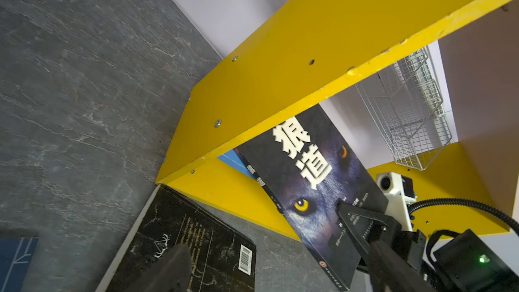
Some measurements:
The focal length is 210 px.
- Relative to the gripper, where exactly is the green light located at (481, 259): left/right, above/below, ahead/behind? In inches, please. Reply in plain English.
- 10.0 inches to the right, 5.9 inches down and 4.0 inches forward to reach the green light located at (481, 259).
